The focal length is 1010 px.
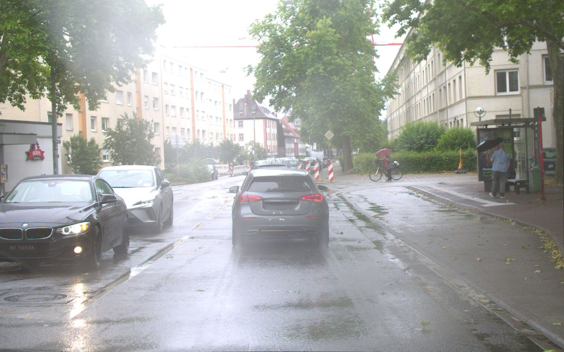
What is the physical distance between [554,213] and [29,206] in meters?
14.1

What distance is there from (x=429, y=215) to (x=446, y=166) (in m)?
33.9

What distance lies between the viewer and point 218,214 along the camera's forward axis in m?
17.4

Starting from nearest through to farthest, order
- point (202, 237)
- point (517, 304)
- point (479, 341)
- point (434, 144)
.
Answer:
point (479, 341) → point (517, 304) → point (202, 237) → point (434, 144)

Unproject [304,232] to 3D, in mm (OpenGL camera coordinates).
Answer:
(413, -1032, -17383)

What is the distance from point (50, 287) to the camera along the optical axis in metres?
14.1

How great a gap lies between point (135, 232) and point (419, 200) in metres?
21.7

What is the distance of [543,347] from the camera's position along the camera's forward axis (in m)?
8.40

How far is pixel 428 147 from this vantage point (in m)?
64.7

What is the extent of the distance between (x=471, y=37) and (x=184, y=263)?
908 inches

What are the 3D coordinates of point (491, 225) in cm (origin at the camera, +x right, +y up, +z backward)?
(477, -119, -2268)

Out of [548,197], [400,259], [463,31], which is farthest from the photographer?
[463,31]

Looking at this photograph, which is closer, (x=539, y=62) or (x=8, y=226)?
(x=8, y=226)

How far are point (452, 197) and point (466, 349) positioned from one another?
26.1 m

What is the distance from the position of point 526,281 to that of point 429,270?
75.5 inches

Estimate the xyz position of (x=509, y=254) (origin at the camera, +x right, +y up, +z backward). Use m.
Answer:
(3.68, -1.31, -16.11)

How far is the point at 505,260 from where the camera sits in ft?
49.3

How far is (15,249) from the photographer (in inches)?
554

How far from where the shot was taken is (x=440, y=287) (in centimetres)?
1214

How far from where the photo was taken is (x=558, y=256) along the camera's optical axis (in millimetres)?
15535

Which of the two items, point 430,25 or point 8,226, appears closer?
point 8,226

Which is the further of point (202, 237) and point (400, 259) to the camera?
point (202, 237)

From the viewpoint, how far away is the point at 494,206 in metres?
27.9
